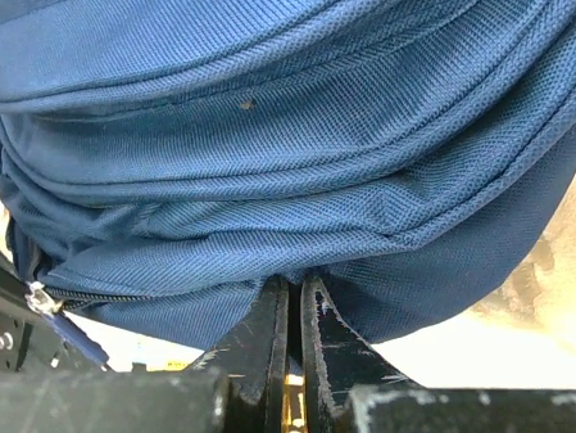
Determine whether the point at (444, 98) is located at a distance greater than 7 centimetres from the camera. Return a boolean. True
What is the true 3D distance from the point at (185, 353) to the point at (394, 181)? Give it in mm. Estimated: 178 millimetres.
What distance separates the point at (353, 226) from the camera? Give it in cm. Around 12.4 centimetres.
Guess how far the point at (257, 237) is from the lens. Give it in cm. The point at (257, 237) sits about 13.6 centimetres away.
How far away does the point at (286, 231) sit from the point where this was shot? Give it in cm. I'd estimate 13.2 centimetres.
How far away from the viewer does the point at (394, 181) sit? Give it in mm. I'd say 124 millimetres.
